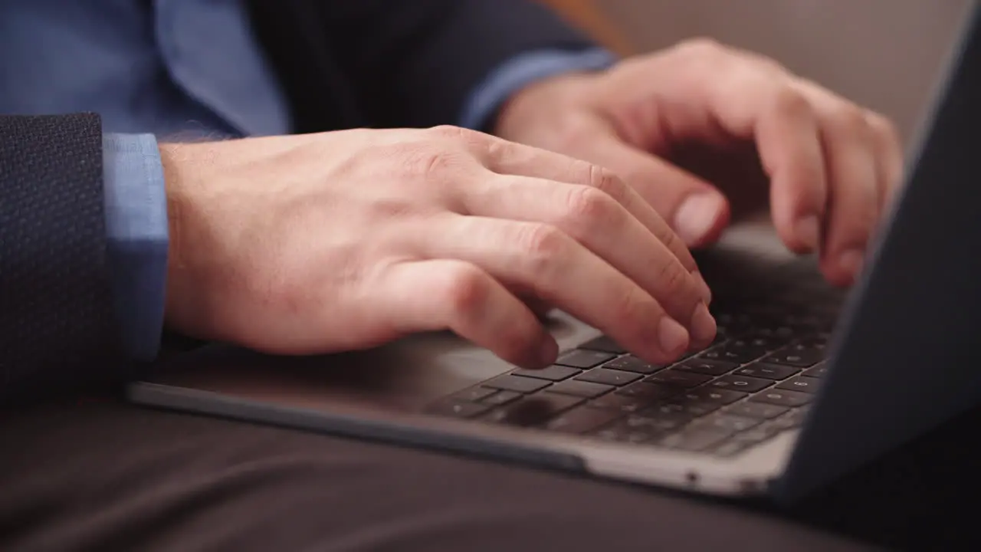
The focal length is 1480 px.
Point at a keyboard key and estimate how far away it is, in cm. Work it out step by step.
Pixel: (533, 409)
Edge pixels: (483, 418), (582, 399)
Span in the image = sqrt((582 - 483)**2 + (418 - 399)**2) = 101 px
Real span ~ 2.9 cm
Depth = focal length * real span / span in the image = 1480 * 2.9 / 101 = 42.5 cm
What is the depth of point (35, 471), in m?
0.406
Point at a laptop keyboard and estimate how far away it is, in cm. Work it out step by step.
Pixel: (679, 390)
Edge pixels: (429, 411), (823, 357)
Span in the image = sqrt((823 - 429)**2 + (411 - 357)**2) = 398 px
Real span ~ 12.1 cm
Depth = focal length * real span / span in the image = 1480 * 12.1 / 398 = 45.0 cm
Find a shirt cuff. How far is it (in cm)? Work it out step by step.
Pixel: (136, 240)
Edge pixels: (129, 136), (143, 359)
Span in the image = sqrt((143 - 129)**2 + (359 - 136)**2) = 223 px
Real span ~ 7.0 cm
Depth = focal length * real span / span in the image = 1480 * 7.0 / 223 = 46.5 cm
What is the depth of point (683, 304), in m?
0.466
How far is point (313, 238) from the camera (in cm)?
47.0
